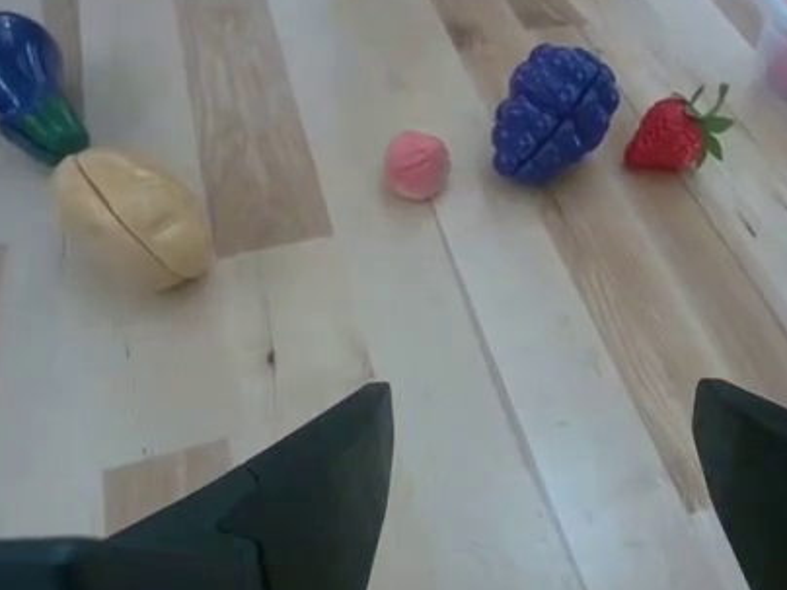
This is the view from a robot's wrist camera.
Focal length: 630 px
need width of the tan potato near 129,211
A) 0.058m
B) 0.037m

B)

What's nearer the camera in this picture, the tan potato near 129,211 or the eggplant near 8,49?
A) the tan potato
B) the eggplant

A)

